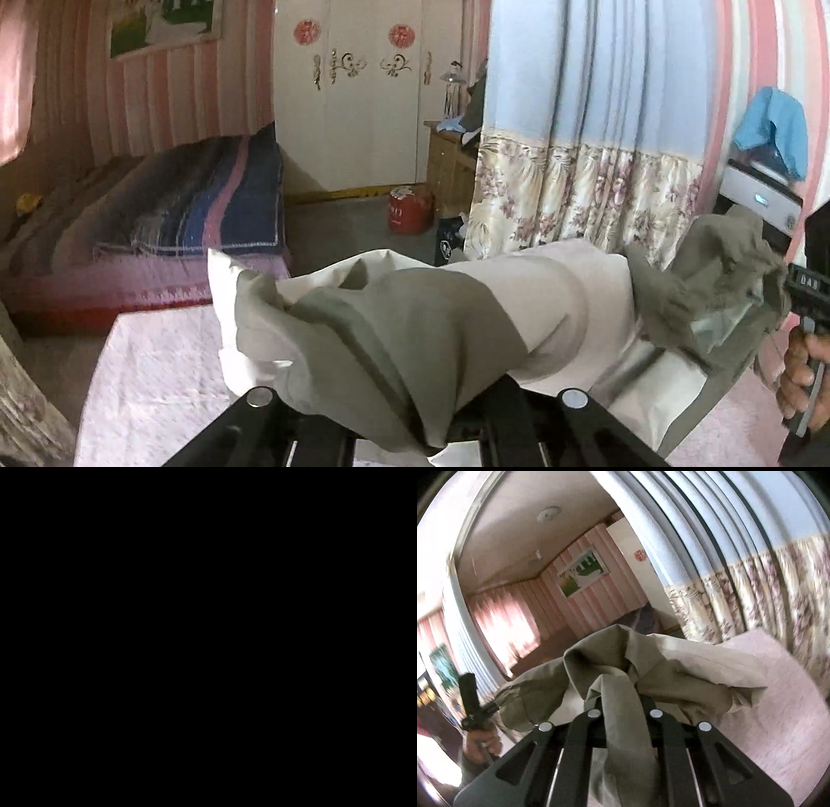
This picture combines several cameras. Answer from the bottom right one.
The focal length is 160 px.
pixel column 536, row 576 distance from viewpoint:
3.50 meters
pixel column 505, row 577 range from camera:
2.36 meters
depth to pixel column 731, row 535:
0.32 meters
